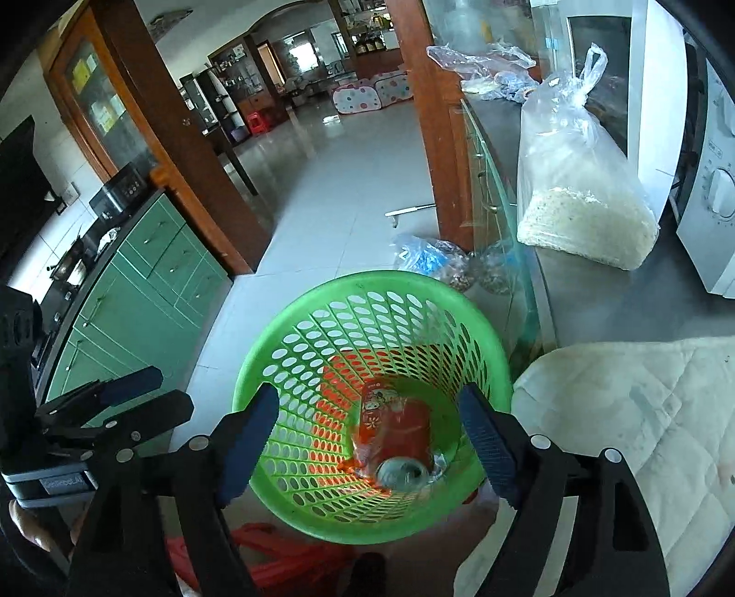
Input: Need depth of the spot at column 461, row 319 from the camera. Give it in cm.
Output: I'd say 25.9 centimetres.
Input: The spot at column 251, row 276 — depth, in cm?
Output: 154.3 centimetres or so.
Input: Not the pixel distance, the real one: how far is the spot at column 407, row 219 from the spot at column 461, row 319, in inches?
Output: Estimated: 50.9 inches.
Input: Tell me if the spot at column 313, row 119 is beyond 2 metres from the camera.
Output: yes
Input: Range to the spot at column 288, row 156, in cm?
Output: I'd say 266.4 centimetres.
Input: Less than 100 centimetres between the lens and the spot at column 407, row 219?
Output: no
